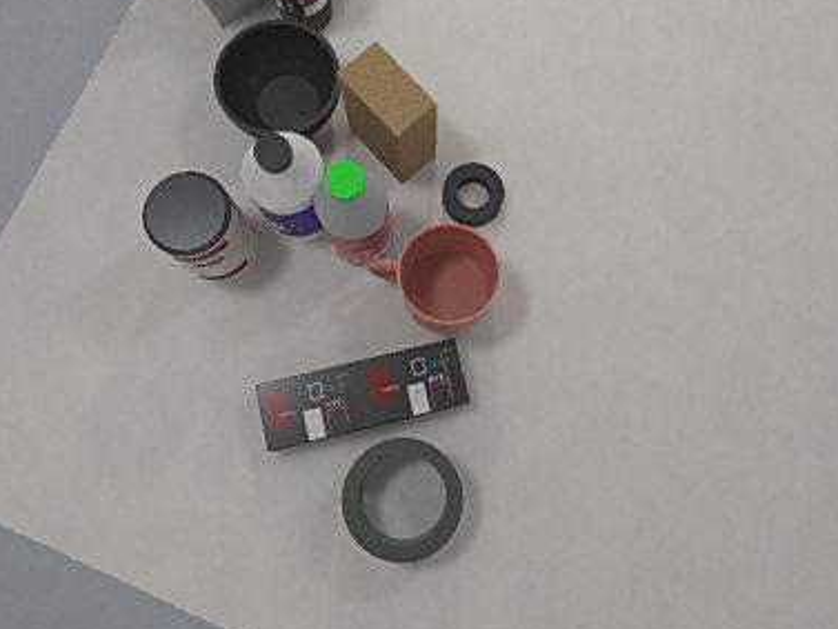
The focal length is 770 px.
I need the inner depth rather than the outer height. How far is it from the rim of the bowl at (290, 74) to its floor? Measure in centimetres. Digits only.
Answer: 5.9
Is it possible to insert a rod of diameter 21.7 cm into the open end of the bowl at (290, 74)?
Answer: No.
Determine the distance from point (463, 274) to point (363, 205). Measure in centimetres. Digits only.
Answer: 16.0
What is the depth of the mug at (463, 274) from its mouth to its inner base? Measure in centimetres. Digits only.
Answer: 7.7
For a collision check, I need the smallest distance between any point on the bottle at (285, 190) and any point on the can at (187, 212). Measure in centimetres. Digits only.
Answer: 1.5
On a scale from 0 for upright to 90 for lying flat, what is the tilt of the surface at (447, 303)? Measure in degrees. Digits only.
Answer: 90
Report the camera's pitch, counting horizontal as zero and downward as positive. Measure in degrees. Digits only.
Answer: 80
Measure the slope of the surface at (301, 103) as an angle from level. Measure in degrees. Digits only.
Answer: 0
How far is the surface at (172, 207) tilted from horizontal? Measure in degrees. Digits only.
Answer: 0
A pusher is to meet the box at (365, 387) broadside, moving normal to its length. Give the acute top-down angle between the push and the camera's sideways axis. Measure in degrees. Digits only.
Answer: 81
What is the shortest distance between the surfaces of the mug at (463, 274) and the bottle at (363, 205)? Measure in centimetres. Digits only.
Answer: 0.7
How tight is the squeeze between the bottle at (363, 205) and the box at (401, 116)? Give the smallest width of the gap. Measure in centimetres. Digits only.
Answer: 3.4
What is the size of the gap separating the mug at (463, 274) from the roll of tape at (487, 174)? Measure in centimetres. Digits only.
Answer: 2.5
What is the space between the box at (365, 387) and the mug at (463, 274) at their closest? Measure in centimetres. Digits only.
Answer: 0.7
